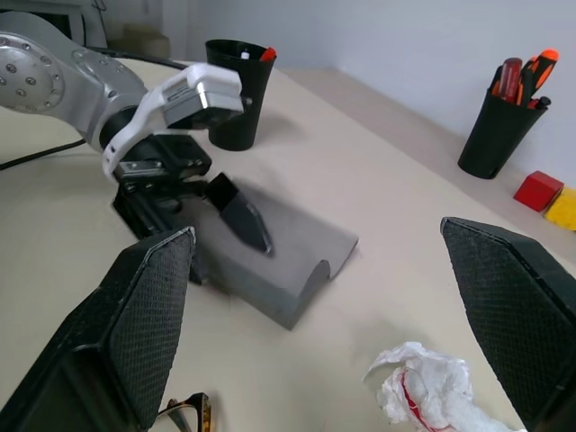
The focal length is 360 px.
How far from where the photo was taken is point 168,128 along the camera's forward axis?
234 mm

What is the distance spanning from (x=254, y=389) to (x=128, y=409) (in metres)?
0.170

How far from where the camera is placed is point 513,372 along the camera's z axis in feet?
0.230

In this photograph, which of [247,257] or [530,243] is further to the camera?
[247,257]

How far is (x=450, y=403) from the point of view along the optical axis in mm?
195

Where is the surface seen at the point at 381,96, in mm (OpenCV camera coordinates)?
(217, -269, 800)

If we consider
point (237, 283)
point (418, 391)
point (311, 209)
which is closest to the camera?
point (418, 391)

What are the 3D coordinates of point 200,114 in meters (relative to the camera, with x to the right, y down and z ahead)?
(-0.054, -0.064, 0.225)

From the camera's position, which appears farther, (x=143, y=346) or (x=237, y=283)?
(x=237, y=283)

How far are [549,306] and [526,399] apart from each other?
20 millimetres

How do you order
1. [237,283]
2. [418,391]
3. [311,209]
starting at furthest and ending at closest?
[311,209] > [237,283] > [418,391]

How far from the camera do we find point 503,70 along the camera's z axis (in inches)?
19.60

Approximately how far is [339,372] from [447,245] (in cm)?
16.7

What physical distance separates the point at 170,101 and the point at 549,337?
22.1cm

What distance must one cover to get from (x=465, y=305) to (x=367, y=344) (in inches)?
7.22

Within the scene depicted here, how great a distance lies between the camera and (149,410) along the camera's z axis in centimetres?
6.8

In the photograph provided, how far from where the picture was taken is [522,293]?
0.068m

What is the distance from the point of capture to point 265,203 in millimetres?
362

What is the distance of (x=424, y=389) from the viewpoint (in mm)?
202

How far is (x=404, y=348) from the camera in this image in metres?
0.238

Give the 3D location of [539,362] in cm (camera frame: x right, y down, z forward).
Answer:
(4.6, 2.6, 6.3)

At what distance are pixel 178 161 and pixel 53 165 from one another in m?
0.183
